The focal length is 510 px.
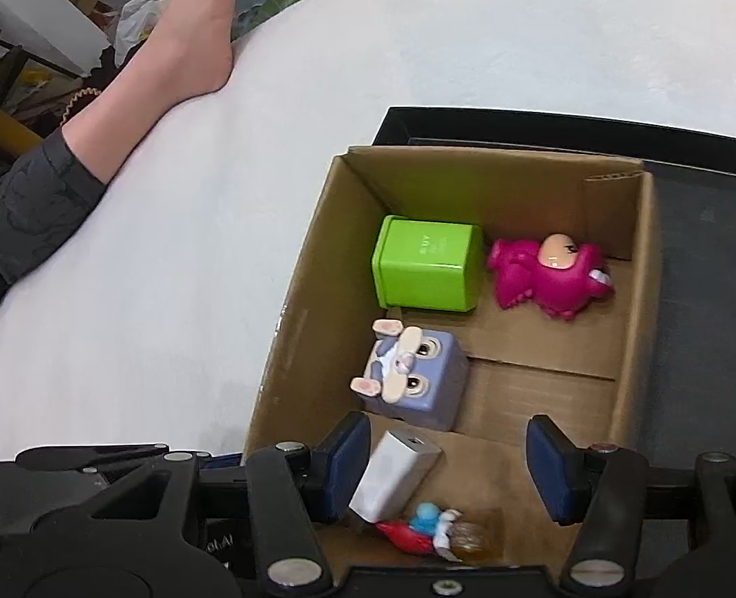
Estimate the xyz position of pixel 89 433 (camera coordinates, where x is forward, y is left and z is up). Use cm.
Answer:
(44.7, 28.1, -13.0)

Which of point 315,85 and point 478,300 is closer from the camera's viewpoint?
point 478,300

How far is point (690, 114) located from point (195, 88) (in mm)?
496

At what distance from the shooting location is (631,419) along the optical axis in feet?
0.62

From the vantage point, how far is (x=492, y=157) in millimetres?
226

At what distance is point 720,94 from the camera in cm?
27.8

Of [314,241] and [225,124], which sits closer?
[314,241]

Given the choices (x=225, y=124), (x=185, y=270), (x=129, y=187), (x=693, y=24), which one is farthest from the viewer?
(x=129, y=187)

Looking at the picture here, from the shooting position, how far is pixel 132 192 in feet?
1.75

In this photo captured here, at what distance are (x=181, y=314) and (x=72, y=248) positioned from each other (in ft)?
0.86

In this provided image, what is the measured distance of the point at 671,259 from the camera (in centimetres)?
26.8

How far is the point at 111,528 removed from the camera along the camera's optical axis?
6.4cm

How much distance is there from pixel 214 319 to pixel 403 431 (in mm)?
203

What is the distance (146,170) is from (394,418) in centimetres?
41.4

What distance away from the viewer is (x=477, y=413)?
0.29 meters

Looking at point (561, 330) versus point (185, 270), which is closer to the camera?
point (561, 330)

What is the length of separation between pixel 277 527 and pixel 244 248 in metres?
0.36

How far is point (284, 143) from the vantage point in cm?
43.7

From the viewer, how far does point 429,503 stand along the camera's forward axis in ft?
0.86

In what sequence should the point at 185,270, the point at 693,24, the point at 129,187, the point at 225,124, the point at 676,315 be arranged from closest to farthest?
1. the point at 676,315
2. the point at 693,24
3. the point at 185,270
4. the point at 225,124
5. the point at 129,187

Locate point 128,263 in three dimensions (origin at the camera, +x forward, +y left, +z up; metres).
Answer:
(0.491, 0.248, 0.036)

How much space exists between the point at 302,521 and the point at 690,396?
25.2cm

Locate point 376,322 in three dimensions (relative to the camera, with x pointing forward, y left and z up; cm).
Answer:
(28.8, -0.5, -1.3)
